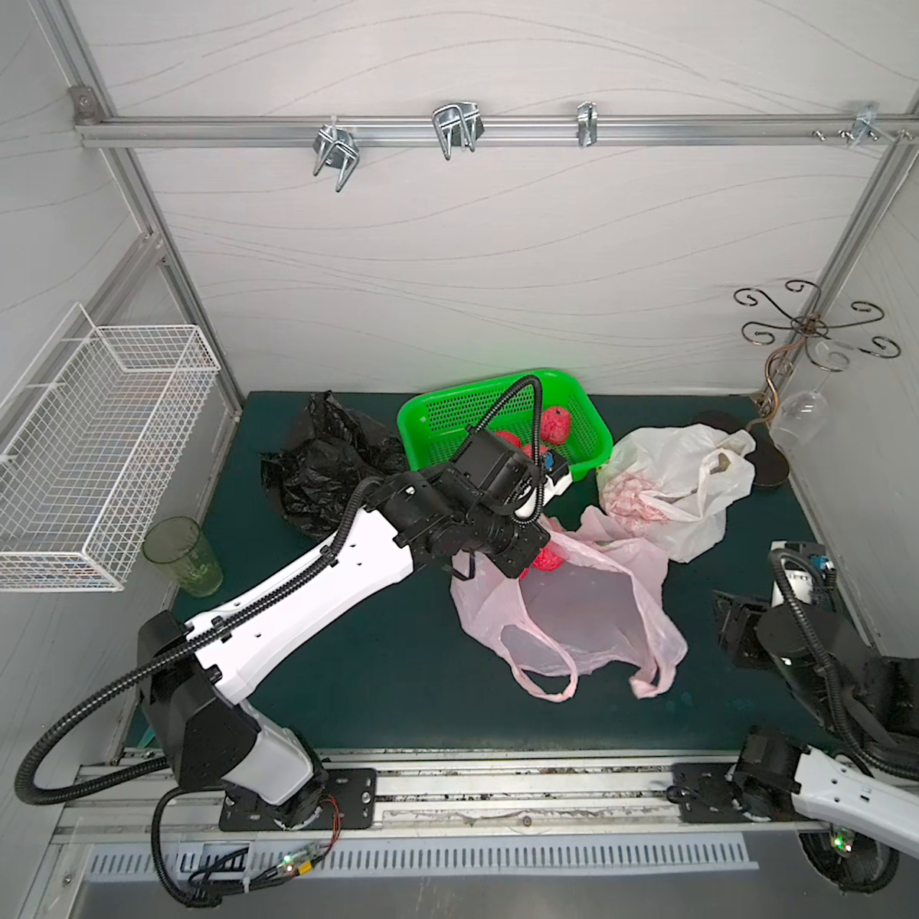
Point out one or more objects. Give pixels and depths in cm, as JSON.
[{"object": "black plastic bag", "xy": [316, 475], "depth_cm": 97.7}, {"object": "green translucent cup", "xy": [176, 541], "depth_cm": 85.5}, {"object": "aluminium crossbar rail", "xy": [874, 128], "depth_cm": 76.8}, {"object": "bronze curled hook stand", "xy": [803, 313], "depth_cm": 109.7}, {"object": "clear glass on stand", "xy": [803, 412], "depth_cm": 89.6}, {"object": "metal bracket", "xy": [866, 125], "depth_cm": 78.3}]
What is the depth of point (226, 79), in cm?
79.7
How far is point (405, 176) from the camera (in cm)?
89.7
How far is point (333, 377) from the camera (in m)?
1.224
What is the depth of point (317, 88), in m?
0.809
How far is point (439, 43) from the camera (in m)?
0.775
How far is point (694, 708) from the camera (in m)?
0.827
